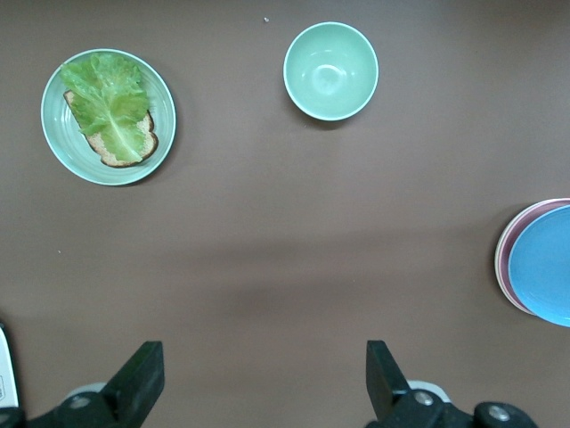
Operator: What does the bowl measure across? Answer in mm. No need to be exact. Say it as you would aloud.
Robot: One hundred thirty-five millimetres.
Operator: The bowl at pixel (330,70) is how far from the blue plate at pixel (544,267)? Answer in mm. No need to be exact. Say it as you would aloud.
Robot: Four hundred eighty-three millimetres.
